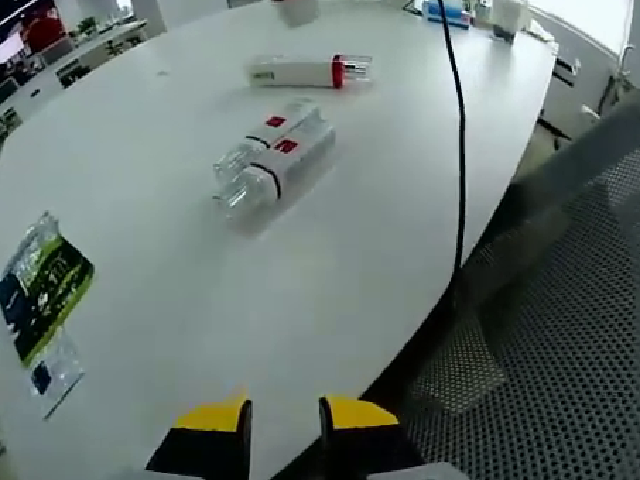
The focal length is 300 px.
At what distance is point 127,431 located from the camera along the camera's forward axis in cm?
12.6

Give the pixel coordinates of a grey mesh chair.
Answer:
(579, 357)

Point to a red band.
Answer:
(338, 72)

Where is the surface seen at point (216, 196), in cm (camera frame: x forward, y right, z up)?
(20.5, -7.4, 3.2)

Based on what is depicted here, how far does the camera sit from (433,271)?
0.618 ft

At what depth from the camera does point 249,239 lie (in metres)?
0.21

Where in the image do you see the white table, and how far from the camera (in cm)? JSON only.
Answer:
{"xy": [170, 260], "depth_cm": 20.0}

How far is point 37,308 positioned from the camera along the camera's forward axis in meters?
0.17

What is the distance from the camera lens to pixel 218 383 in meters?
0.15

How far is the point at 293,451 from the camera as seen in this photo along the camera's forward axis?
0.13 metres

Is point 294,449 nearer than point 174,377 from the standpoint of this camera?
Yes

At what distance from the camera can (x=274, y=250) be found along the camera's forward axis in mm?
202

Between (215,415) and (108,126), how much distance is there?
463mm

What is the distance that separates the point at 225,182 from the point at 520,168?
28.8 cm

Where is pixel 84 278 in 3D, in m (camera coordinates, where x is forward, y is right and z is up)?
(0.189, -0.194, -0.029)

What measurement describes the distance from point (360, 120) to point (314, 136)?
0.09m

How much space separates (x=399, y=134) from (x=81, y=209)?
34.2 centimetres

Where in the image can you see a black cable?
(462, 117)

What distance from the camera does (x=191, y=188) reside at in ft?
0.80

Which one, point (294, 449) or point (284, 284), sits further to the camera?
point (284, 284)

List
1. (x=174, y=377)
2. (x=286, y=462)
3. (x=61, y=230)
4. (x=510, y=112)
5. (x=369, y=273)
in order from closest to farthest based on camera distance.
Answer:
(x=286, y=462), (x=174, y=377), (x=369, y=273), (x=61, y=230), (x=510, y=112)
